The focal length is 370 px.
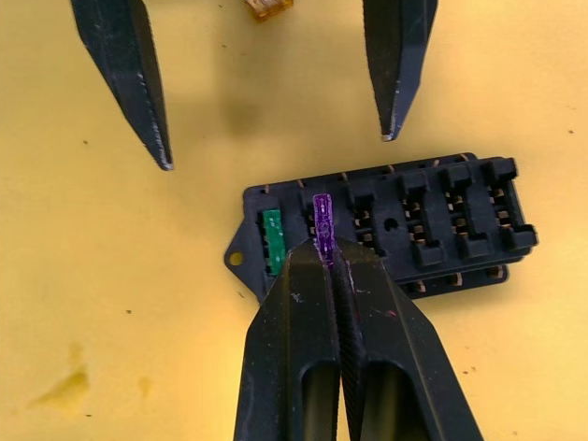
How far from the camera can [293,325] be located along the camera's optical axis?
6.3 centimetres

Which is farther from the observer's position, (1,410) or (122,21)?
(1,410)

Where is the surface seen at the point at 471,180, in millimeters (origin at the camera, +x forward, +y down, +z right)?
(120, -13, 59)

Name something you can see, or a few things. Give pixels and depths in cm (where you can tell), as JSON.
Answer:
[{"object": "purple fuse", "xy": [322, 215], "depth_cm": 9.7}, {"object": "amber fuse", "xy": [269, 7]}]

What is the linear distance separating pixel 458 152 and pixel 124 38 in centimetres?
12.8

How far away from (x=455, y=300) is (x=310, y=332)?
0.321ft

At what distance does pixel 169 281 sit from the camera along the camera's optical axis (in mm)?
135

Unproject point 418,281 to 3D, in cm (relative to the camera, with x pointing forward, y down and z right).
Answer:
(12.5, 2.1, 4.3)

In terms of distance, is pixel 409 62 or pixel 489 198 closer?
pixel 409 62

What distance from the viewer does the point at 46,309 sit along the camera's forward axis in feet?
0.43

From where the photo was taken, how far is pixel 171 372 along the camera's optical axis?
13.0 cm

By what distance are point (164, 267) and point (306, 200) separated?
0.06 m

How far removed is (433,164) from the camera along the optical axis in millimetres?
137

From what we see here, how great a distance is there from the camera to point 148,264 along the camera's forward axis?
0.14m

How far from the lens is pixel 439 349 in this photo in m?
0.06

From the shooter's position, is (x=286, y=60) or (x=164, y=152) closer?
(x=164, y=152)

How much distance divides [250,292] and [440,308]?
7.3 centimetres

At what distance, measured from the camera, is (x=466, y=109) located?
152mm
